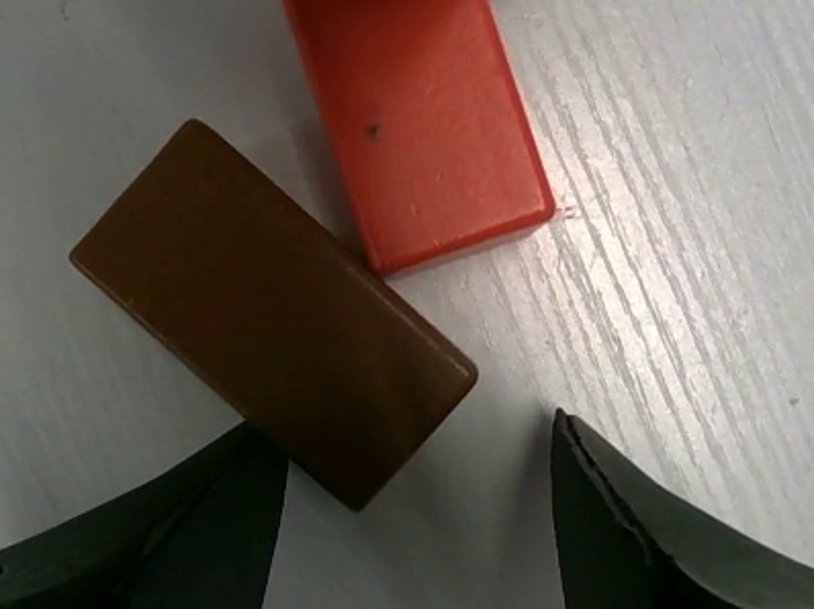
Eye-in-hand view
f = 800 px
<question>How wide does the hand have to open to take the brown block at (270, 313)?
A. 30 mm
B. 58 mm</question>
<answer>A</answer>
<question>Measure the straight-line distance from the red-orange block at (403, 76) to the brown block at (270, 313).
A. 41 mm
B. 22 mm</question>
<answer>A</answer>
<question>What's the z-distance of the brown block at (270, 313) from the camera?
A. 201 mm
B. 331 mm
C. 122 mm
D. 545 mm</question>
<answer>C</answer>
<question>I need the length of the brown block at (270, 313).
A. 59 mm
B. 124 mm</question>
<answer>A</answer>
